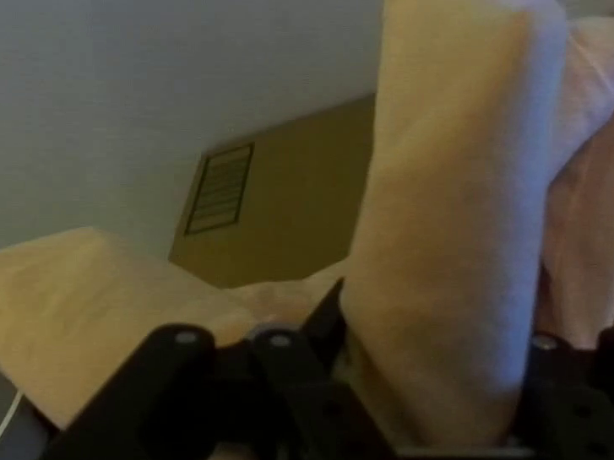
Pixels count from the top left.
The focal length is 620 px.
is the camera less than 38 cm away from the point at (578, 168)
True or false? true
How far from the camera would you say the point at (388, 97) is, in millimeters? about 130 mm
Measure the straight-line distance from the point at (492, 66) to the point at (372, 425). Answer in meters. about 0.065 m
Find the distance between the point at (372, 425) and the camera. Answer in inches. about 3.7 in
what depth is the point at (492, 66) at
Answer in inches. about 4.4 in
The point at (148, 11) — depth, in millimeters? about 373 mm
